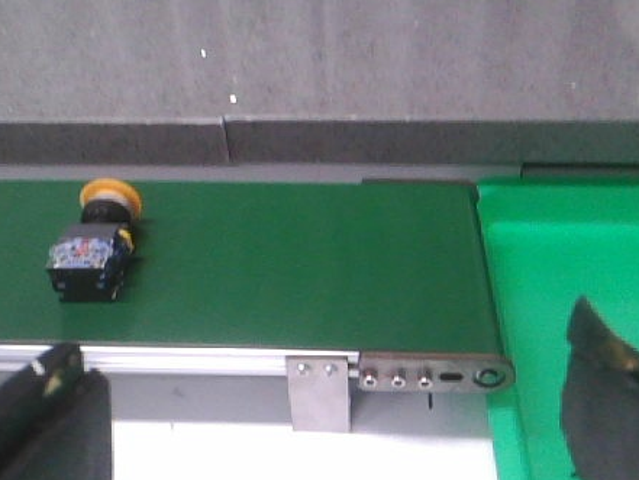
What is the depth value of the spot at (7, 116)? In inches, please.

20.9in

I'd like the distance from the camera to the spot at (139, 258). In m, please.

0.445m

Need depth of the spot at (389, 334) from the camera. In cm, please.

39.3cm

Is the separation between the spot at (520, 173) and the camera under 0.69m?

yep

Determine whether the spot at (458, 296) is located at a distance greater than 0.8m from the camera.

nope

